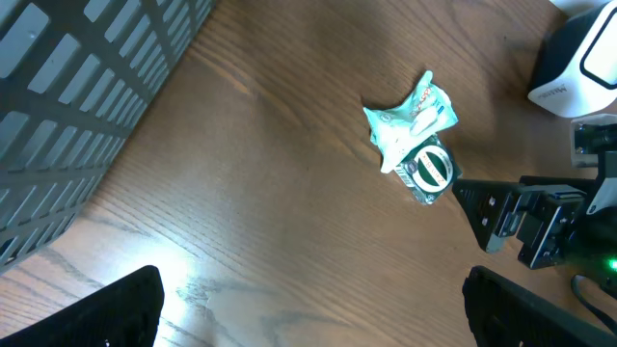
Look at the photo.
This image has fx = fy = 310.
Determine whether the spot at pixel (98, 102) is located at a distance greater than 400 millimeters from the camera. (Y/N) N
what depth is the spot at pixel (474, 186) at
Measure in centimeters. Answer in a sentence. Measured from the camera, the spot at pixel (474, 186) is 30.1 centimeters away.
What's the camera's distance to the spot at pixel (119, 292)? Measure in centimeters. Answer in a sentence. In camera coordinates, the spot at pixel (119, 292) has a depth of 7.8 centimeters.
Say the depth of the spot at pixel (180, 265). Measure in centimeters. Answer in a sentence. Relative to the camera, the spot at pixel (180, 265) sits at a depth of 33.1 centimeters.
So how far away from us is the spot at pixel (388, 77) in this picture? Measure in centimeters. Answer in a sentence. The camera is separated from the spot at pixel (388, 77) by 38.8 centimeters.
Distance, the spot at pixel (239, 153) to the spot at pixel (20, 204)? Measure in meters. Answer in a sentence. In the real scene, the spot at pixel (239, 153) and the spot at pixel (20, 204) are separated by 0.192 meters, point to point.
